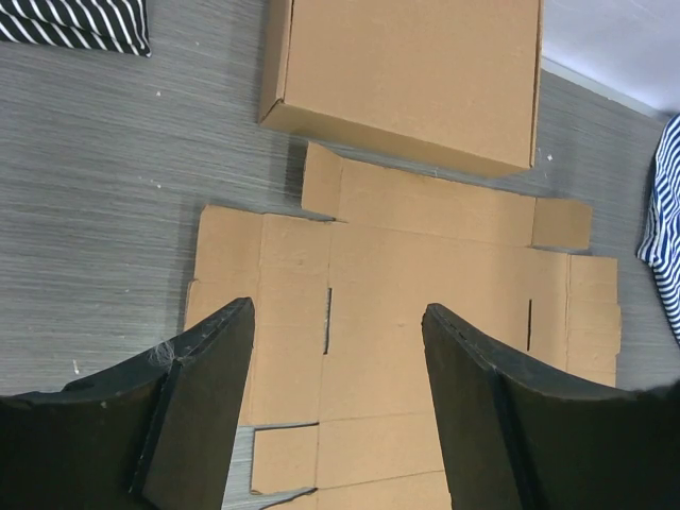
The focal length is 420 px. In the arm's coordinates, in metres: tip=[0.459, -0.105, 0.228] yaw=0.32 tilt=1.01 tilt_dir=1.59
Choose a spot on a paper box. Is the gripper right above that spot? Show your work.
Paper box: at (343, 287)
Spot straight below the gripper: (225, 290)
Gap right in the picture ≈ 0.107 m
Gap up in the picture ≈ 0.004 m
Picture right, in the arm's axes = (cos(yaw), sin(yaw)) = (cos(0.32), sin(0.32)) = (0.949, 0.315)
Picture up, in the arm's axes = (-sin(yaw), cos(yaw)) = (-0.315, 0.949)
Move = gap right × picture right + gap up × picture up = 0.107 × (0.949, 0.315) + 0.004 × (-0.315, 0.949) = (0.100, 0.038) m
Goal = tip + move = (0.459, -0.105) + (0.100, 0.038) = (0.559, -0.067) m
Distance to move = √(0.100² + 0.038²) = 0.107 m
Lined up (within 0.02 m)? 0.107 ≥ 0.02, so no
